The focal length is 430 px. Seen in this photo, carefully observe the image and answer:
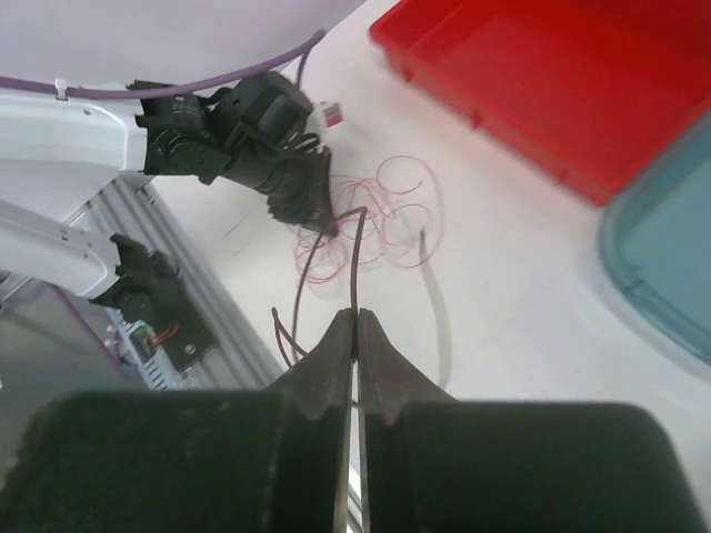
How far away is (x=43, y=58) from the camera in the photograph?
607mm

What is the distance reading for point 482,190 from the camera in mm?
582

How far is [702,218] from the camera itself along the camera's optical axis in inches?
19.35

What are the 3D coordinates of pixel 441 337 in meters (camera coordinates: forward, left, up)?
(0.524, -0.106, -0.083)

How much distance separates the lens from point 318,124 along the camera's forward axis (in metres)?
0.51

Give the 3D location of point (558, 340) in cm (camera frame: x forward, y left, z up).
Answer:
(48.8, -23.3, -8.2)

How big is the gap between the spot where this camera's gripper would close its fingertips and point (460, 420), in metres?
0.12

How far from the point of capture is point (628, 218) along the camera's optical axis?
1.542 ft

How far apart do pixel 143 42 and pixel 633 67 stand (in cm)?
73.0

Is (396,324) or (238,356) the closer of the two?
(396,324)

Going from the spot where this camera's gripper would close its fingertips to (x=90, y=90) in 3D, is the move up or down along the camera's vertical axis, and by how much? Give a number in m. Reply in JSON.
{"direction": "up", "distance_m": 0.163}

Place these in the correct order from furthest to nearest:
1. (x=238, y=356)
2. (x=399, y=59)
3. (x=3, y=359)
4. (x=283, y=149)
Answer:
(x=3, y=359)
(x=399, y=59)
(x=238, y=356)
(x=283, y=149)

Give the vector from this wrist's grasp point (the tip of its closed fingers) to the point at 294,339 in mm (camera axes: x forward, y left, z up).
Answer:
(422, 79, -76)

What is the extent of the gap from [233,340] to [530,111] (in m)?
0.53

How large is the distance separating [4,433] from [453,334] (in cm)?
67.7

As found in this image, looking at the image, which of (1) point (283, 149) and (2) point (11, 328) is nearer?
(1) point (283, 149)

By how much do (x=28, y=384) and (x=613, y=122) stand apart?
93.4 centimetres

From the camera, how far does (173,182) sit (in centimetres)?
74.2

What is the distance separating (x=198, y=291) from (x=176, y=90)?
33.0 centimetres

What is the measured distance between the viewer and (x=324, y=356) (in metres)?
0.10

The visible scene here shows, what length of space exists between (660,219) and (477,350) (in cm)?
26.7

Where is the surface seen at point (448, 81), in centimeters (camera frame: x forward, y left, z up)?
(56.7, -12.4, 24.9)

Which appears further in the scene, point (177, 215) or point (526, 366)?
point (177, 215)

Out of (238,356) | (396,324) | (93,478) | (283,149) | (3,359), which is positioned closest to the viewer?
(93,478)

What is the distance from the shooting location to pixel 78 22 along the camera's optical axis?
606mm

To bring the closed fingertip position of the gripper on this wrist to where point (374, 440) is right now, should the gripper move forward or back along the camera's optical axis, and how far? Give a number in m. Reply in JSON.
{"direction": "back", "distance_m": 0.107}

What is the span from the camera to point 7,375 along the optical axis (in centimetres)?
67.5
